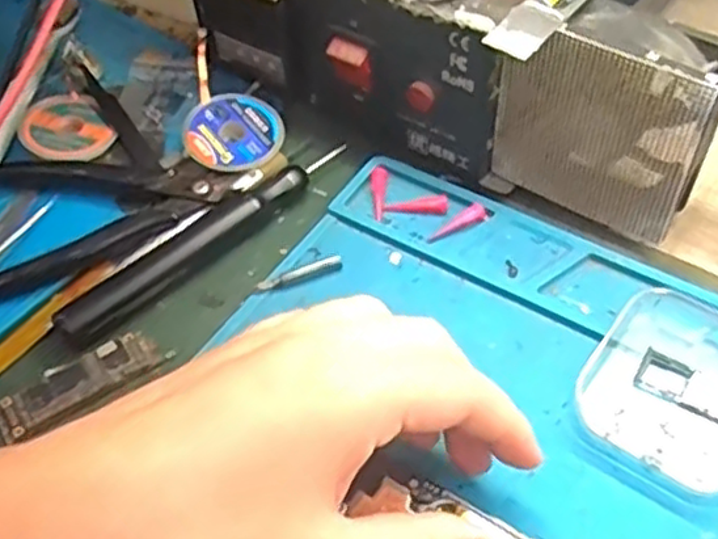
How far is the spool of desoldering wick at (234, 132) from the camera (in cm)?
37.7
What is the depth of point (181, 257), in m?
0.34
